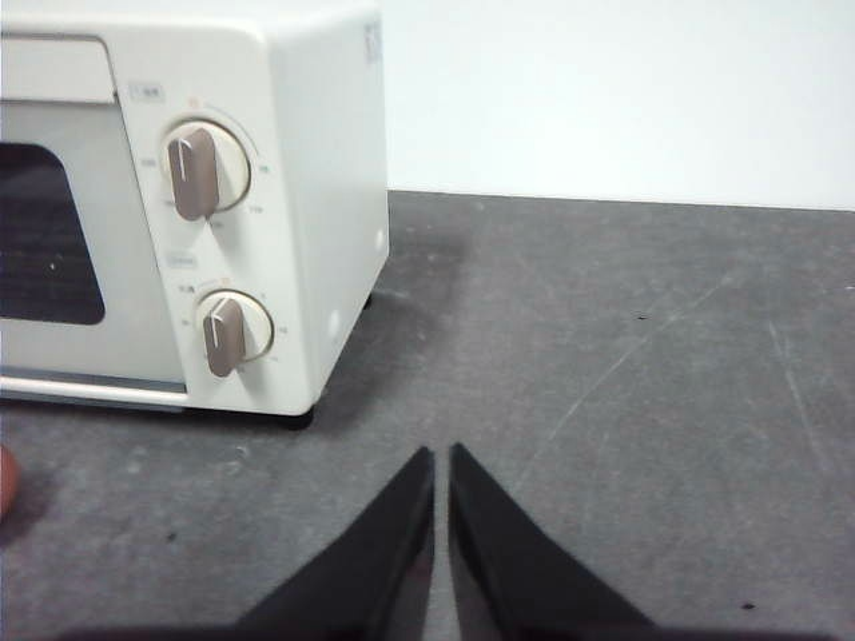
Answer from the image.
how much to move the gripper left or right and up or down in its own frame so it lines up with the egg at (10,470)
Move the gripper 19.2 cm left and 8.9 cm down.

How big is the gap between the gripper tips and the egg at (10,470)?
24.4 cm from the fingertips.

